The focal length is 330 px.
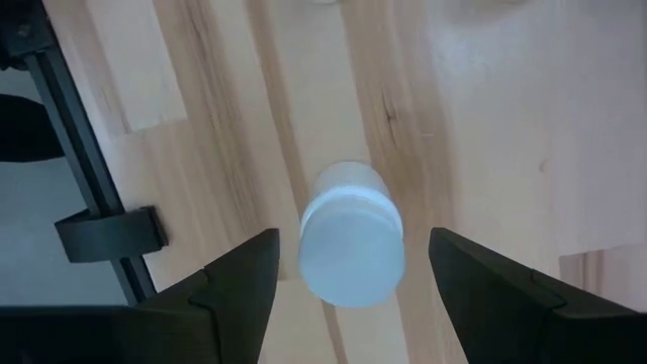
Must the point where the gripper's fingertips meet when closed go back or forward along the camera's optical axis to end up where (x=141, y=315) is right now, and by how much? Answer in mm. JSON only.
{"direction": "back", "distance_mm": 70}

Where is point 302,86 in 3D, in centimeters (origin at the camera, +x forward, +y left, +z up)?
(16.2, 1.1, 4.8)

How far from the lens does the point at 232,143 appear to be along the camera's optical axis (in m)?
0.172

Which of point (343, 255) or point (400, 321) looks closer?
point (343, 255)

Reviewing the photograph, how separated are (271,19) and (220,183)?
0.284ft

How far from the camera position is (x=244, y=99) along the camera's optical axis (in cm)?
16.5

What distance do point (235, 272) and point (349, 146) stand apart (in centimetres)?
10.8

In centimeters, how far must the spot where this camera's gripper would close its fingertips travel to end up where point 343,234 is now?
0.6

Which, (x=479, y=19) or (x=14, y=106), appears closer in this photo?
(x=479, y=19)

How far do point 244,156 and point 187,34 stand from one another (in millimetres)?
65

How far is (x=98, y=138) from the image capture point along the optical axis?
0.575 ft

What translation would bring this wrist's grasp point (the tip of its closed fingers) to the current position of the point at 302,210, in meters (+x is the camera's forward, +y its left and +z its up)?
(0.070, 0.023, 0.004)

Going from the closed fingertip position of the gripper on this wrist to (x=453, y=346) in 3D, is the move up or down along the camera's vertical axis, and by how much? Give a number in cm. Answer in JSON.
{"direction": "down", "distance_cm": 7.8}

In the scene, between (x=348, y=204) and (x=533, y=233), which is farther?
(x=533, y=233)

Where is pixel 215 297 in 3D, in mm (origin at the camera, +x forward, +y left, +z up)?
(61, 21, -21)

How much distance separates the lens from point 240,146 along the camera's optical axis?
0.563ft

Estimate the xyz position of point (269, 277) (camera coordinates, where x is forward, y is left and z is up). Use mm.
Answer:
(92, 16, -26)

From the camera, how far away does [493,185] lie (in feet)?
0.551

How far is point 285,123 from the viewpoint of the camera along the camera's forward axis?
0.548 feet

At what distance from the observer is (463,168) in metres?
0.167

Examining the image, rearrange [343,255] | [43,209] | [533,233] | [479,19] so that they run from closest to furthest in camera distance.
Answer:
[343,255]
[479,19]
[533,233]
[43,209]

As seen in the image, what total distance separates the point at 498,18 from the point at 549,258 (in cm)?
12.6

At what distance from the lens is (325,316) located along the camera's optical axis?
19.5 cm

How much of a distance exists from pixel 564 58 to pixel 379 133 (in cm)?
9.1

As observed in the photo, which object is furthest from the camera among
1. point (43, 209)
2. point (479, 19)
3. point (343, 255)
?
point (43, 209)

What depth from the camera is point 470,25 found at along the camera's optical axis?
5.90 inches

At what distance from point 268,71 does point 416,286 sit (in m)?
0.141
